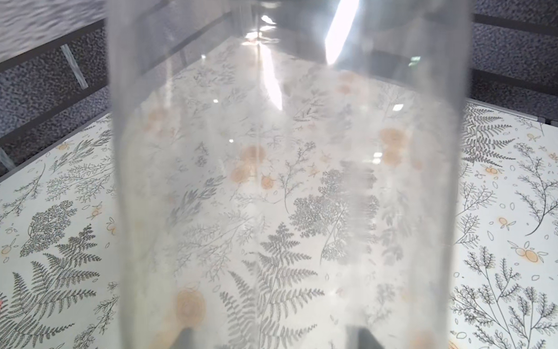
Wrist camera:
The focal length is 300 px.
farther from lens, the surface at 33,304 or the surface at 507,125 - the surface at 507,125
deeper of the surface at 449,328 and the surface at 71,150 - the surface at 71,150
more remote of the surface at 3,31 and the surface at 502,12 - the surface at 502,12
the surface at 113,266 range from camera - 32.8 centimeters
Distance (the surface at 502,12, the surface at 71,150) - 70.0 centimeters
measured distance the surface at 507,125 to the surface at 3,31 - 72.6 centimeters
